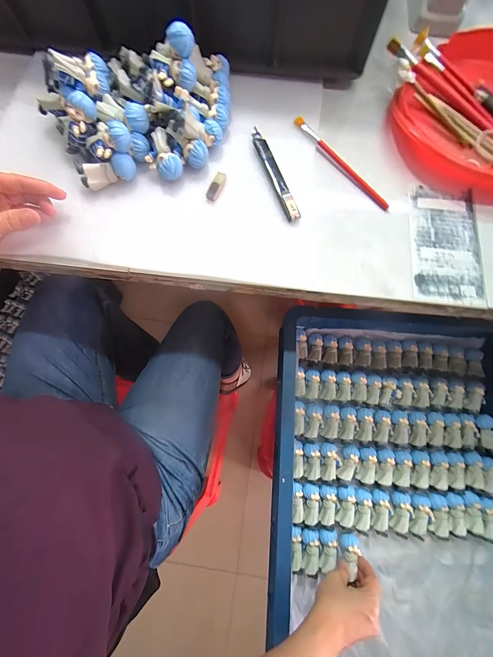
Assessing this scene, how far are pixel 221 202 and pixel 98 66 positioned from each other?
0.208 metres

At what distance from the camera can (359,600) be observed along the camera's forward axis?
13.08 inches

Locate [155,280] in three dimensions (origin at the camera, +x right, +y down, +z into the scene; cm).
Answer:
(-10.5, -5.6, 30.3)

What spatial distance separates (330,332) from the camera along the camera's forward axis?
1.632 feet

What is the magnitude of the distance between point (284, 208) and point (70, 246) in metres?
0.246

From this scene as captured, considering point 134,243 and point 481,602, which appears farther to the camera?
point 481,602

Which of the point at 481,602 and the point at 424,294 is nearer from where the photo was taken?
the point at 424,294

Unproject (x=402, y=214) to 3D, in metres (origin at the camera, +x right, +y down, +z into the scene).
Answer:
(0.189, -0.138, 0.318)

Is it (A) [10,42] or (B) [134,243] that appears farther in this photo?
(A) [10,42]

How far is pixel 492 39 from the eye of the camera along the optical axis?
14.67 inches

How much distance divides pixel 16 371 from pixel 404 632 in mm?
725

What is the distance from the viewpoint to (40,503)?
0.169m

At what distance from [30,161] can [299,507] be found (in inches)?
24.34

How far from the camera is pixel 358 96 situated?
0.368m

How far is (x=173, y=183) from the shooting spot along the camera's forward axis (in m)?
0.315

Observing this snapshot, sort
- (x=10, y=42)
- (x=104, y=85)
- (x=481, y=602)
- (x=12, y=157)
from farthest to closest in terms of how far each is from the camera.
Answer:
1. (x=481, y=602)
2. (x=10, y=42)
3. (x=12, y=157)
4. (x=104, y=85)

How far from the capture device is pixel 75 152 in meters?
0.312

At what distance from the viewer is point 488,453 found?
0.453 meters

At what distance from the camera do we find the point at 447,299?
29.0 centimetres

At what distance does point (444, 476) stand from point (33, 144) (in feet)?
2.523

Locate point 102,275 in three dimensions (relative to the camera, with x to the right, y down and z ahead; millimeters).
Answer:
(-167, -62, 304)

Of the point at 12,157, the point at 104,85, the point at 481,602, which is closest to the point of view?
the point at 104,85

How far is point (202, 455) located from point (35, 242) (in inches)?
14.48
